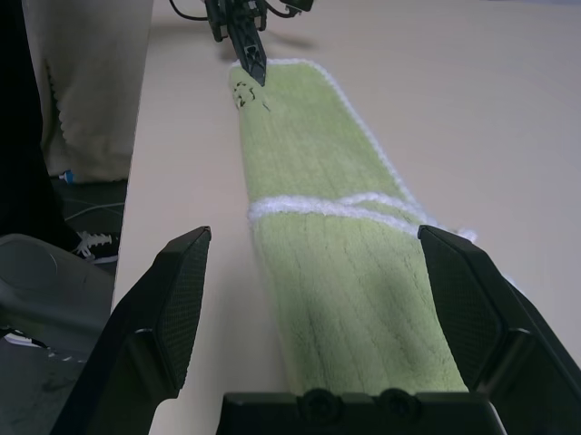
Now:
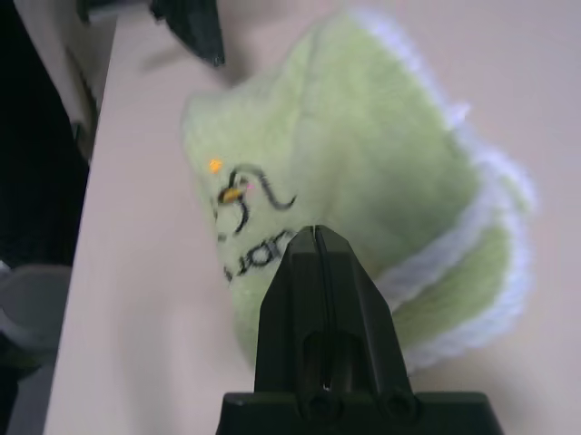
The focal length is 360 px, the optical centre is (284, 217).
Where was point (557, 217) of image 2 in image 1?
[473, 232]
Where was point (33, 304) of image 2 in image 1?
[21, 269]
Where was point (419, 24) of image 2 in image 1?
[392, 101]
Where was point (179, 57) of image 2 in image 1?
[206, 84]
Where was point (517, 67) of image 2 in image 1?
[453, 141]
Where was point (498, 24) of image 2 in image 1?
[442, 112]
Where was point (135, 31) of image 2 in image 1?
[166, 55]
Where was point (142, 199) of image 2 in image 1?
[180, 180]
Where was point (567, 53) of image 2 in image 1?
[482, 139]
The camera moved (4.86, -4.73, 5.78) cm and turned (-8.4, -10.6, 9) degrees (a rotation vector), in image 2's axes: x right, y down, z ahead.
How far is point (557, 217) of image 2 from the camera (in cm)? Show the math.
Match in image 1: (473, 232)
Lens distortion: small
With the camera's turn undone = (473, 232) rotated by (8.4, 10.6, -9) degrees = (567, 138)
Disparity in y = 138 - 217 = -79 px
Pixels from centre = 138 - 217 = -79 px
Depth = (focal length × move down - pixels from centre × move ahead) / disparity = (360 × (-4.73) - (-79) × 5.78) / (-79) = (-1702.8 - (-456.62)) / (-79) = -1246.18 / (-79) = 15.8 cm
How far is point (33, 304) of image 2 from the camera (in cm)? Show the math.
Match in image 1: (21, 269)
Lens distortion: small
With the camera's turn undone = (21, 269) rotated by (8.4, 10.6, -9) degrees = (121, 244)
Disparity in x = 121 - 33 = 88 px
Pixels from centre = 121 - 284 = -163 px
Depth = (focal length × move right - pixels from centre × move ahead) / disparity = (360 × 4.86 - (-163) × 5.78) / 88 = (1749.6 - (-942.14)) / 88 = 2691.74 / 88 = 30.6 cm
